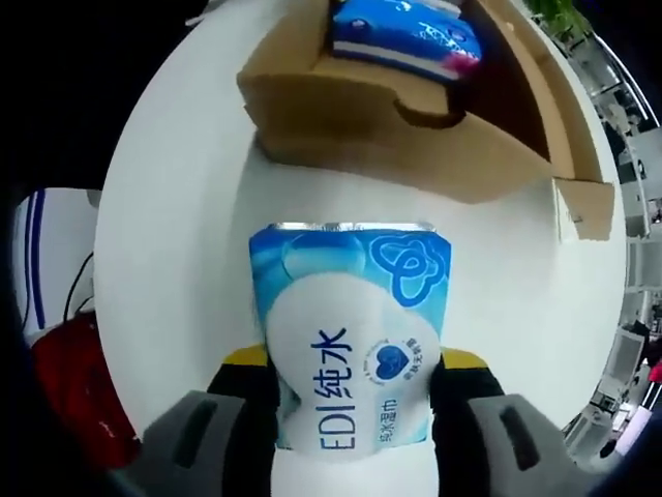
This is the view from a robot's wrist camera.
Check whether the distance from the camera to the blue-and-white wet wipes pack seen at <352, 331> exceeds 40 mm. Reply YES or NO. YES
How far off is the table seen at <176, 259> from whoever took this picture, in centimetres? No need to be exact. 13 cm
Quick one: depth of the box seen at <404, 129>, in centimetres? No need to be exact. 8 cm
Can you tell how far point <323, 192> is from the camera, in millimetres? 145 mm
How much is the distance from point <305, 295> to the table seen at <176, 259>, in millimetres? 136 mm
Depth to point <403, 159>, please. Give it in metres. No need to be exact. 0.11 m
